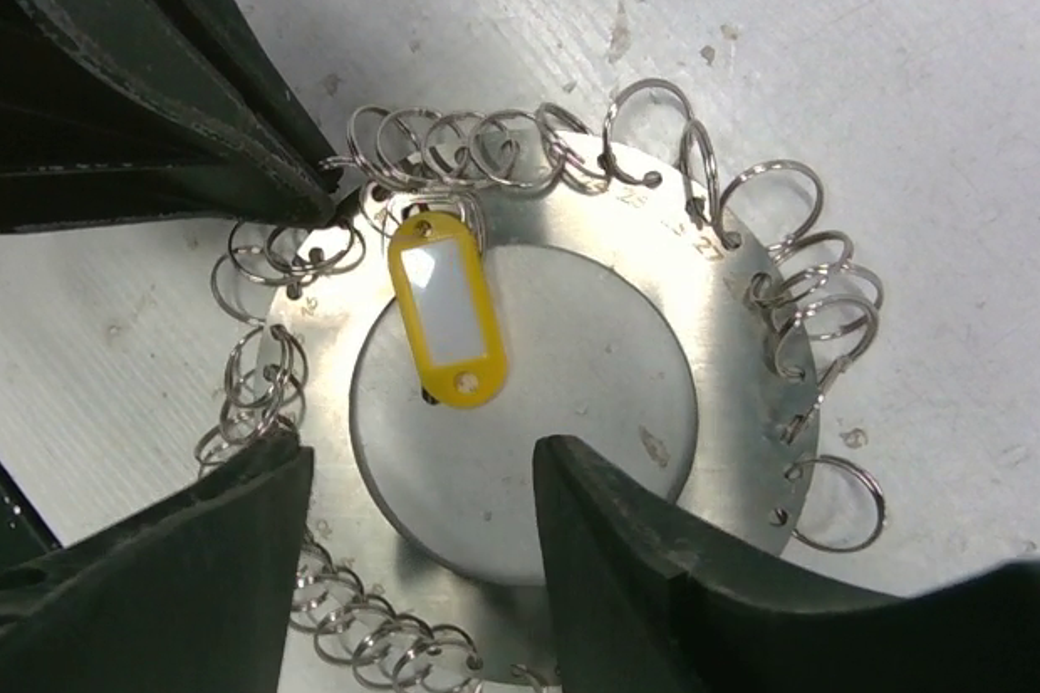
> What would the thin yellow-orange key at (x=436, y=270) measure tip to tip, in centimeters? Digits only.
5.0
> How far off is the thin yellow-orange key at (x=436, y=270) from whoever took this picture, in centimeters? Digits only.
18.0
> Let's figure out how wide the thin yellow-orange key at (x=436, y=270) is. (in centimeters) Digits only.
2.3
